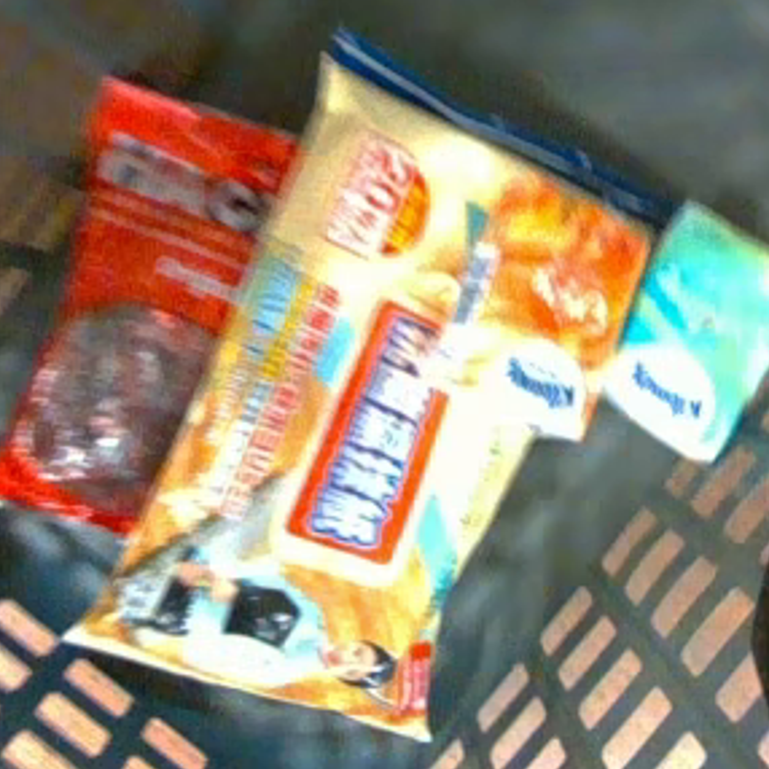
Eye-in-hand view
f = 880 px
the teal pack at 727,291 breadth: 5 centimeters
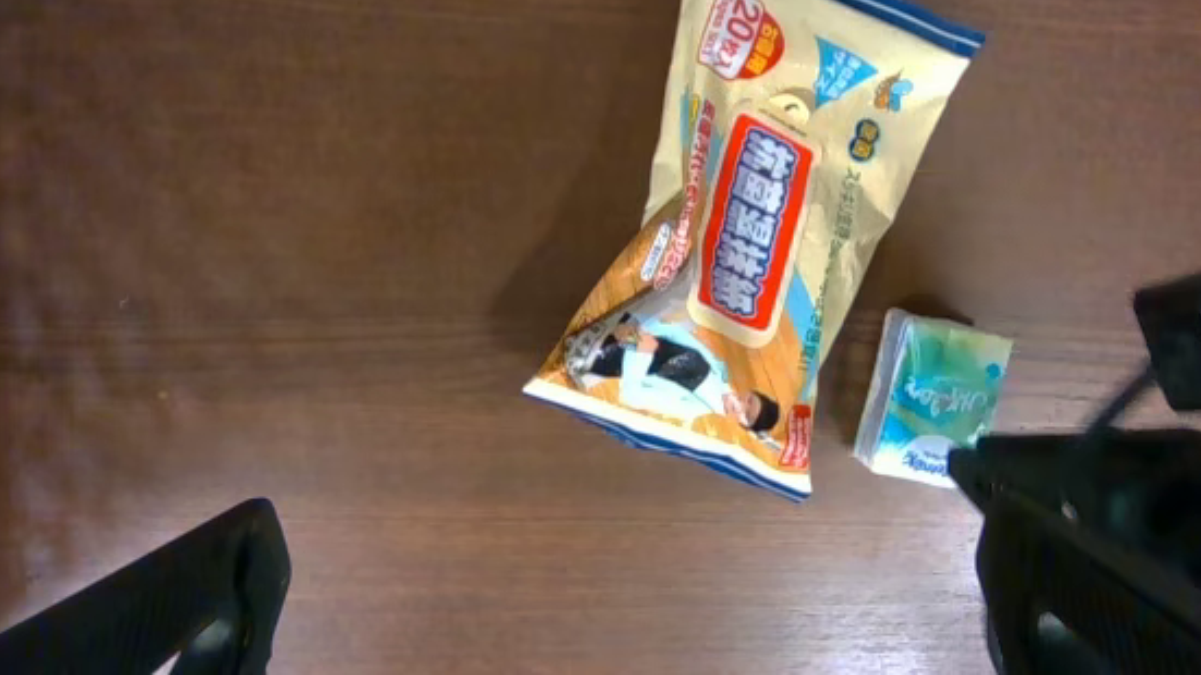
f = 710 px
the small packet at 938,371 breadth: 6 centimeters
